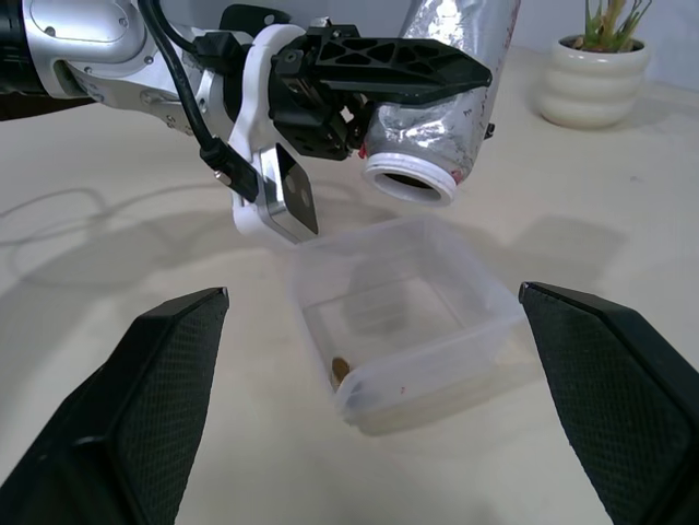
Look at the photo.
Q1. At what distance from the camera does pixel (620, 90) appear, in mm? No need to be exact. Reply in plain English.
A1. About 426 millimeters.

Q2. Is pixel (226, 115) at less than 100 millimeters from the camera? (Y/N)
A2. N.

Q3. Need the farther of pixel (654, 365) and pixel (566, 381) from the camera. Reply in plain English.
A3. Pixel (566, 381) is more distant.

Q4. Can you tell how far pixel (110, 80) is from the camera, in mm? No need to be exact. Reply in plain English.
A4. About 219 millimeters.

Q5. Is pixel (173, 450) more than 30 millimeters from where the picture was taken? (Y/N)
A5. Y.

Q6. Let me know the depth of pixel (584, 66). In mm, please. No need to be exact. Reply in plain English.
A6. The depth is 422 millimeters.

Q7. How far are pixel (654, 365) and pixel (566, 381) from each other, in mm? No need to be exact. Reply in plain English.
A7. Approximately 23 millimeters.

